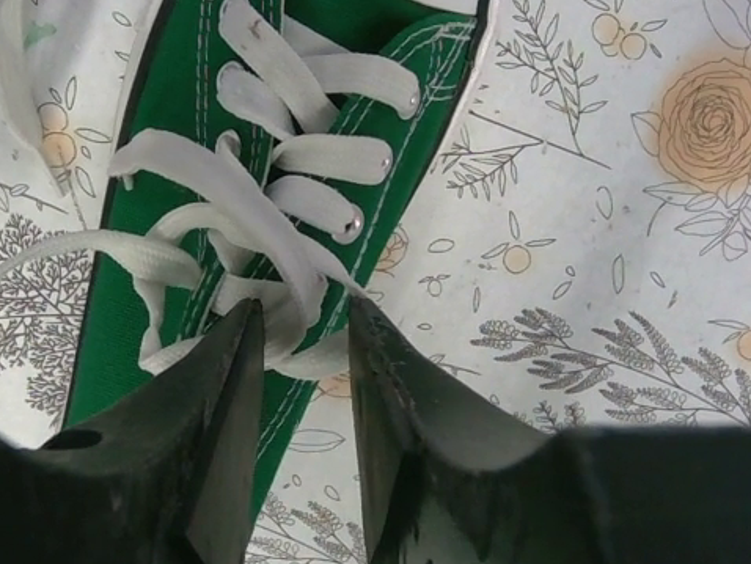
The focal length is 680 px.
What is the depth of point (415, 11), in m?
0.166
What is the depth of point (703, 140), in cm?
21.9
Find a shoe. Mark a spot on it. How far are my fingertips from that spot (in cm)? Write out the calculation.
Where the fingertips would meet: pixel (304, 314), depth: about 14.9 cm
Shoe: pixel (308, 58), depth: about 16.2 cm
Ahead = object depth - fingertip depth = 16.2 - 14.9 = 1.3 cm
Right of the fingertips: about 0.1 cm
Down from the fingertips: about -5.9 cm
Straight-line distance = sqrt(ahead^2 + right^2 + down^2) = sqrt(1.3^2 + 0.1^2 + (-5.9)^2) = 6.0 cm
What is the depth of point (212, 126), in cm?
17.3
